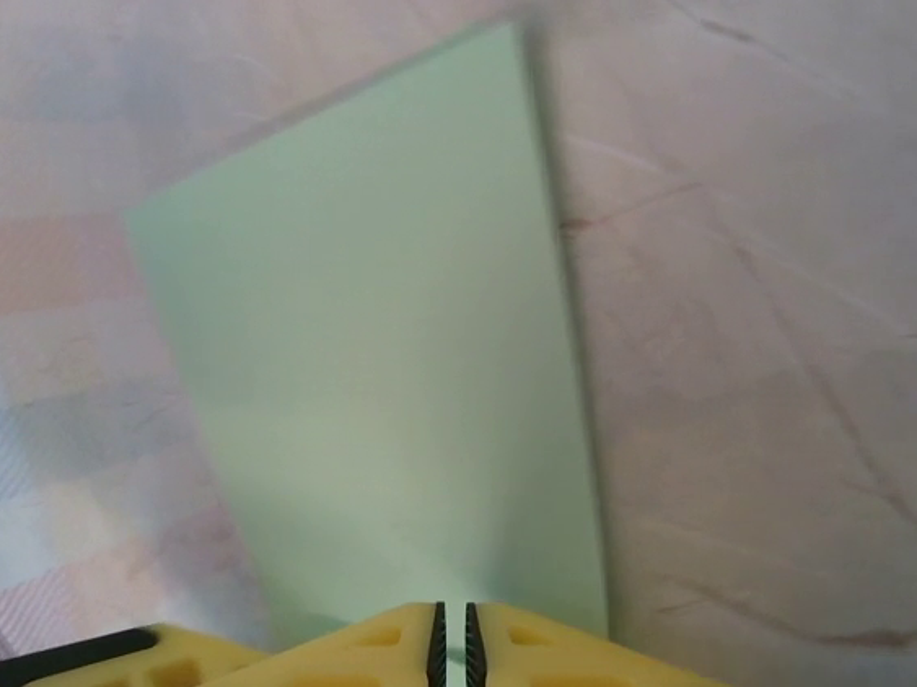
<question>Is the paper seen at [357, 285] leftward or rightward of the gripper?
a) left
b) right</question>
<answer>a</answer>
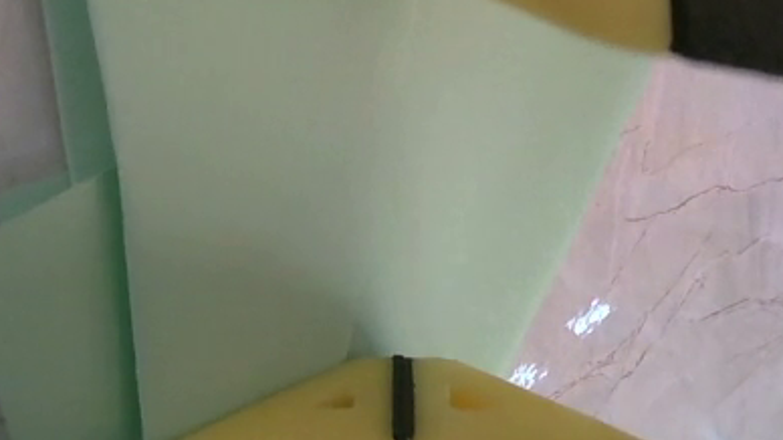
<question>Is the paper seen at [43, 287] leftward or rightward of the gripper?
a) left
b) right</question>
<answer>a</answer>
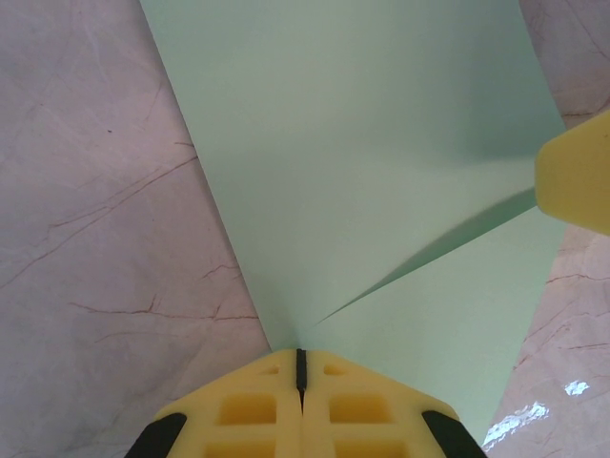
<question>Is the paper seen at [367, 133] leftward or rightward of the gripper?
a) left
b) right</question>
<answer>b</answer>
